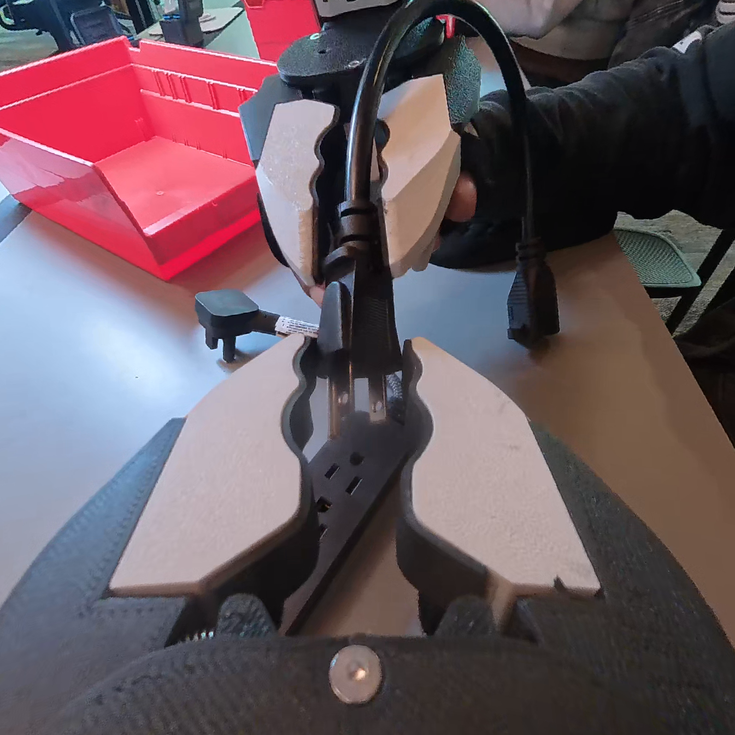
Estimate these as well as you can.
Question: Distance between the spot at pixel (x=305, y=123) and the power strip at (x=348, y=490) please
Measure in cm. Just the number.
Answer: 15.9

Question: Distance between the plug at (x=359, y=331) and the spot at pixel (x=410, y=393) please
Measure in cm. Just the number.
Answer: 2.9

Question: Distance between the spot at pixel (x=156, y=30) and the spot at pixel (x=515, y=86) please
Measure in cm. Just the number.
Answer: 110.9

